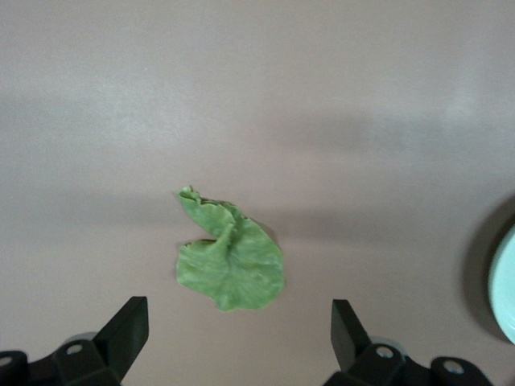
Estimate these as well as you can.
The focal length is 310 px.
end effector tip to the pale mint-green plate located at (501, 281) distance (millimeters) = 309
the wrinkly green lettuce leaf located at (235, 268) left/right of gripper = left
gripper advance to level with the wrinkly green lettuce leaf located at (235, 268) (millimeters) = 165
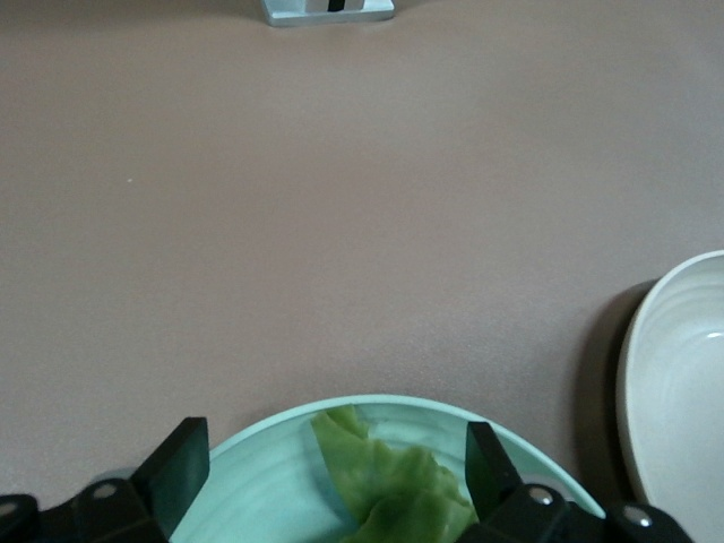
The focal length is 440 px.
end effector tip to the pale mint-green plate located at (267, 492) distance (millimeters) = 30
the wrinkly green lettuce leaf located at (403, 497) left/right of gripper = right
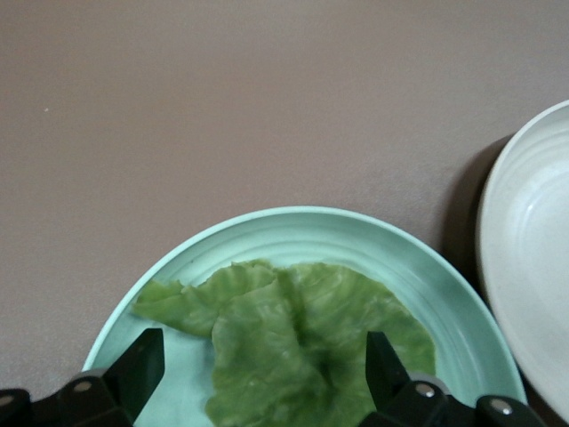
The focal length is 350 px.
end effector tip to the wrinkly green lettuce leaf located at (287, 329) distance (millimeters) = 21
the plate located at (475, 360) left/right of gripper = right
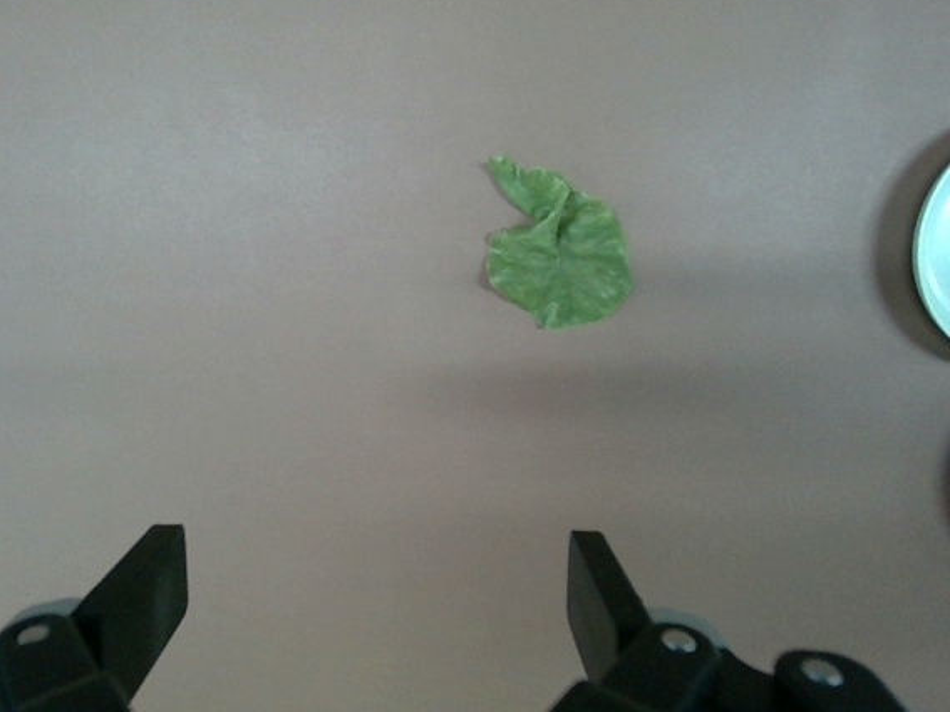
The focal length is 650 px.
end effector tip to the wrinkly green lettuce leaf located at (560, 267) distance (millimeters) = 377
